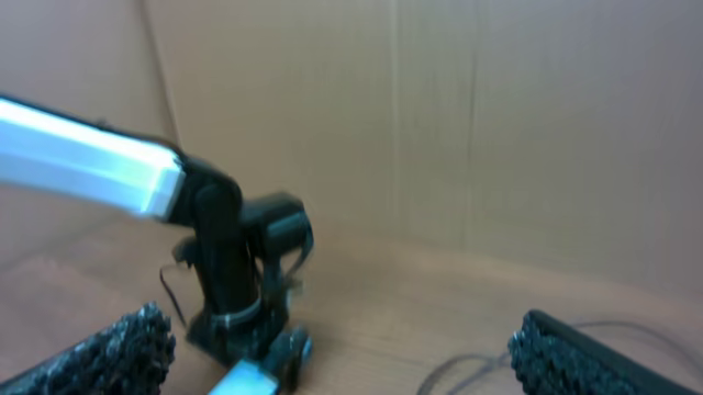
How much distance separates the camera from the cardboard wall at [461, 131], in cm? It's 59.8 cm away.
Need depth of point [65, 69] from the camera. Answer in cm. 79.9 cm from the camera.
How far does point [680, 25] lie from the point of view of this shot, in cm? Around 41.6 cm.
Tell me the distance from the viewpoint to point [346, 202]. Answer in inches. Roughly 31.1 in from the viewpoint.
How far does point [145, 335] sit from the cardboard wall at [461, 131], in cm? About 58.5 cm.
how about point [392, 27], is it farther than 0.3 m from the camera Yes
